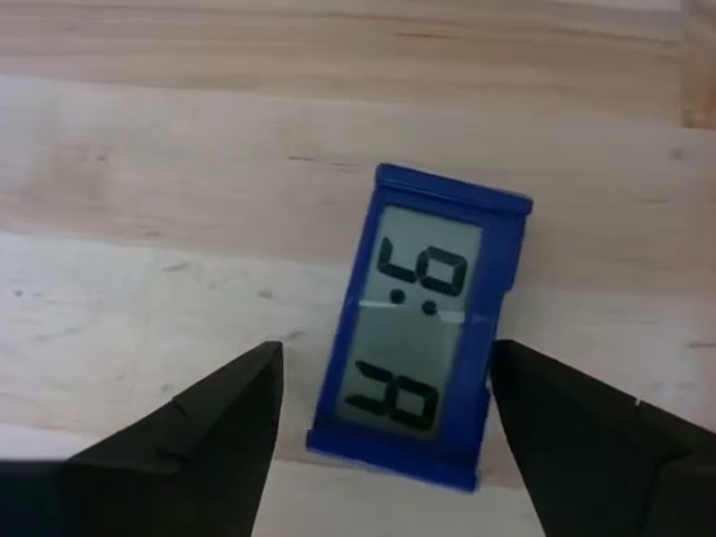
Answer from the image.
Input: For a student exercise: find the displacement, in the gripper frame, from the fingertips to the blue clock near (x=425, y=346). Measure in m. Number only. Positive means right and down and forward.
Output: [0.006, -0.009, -0.011]
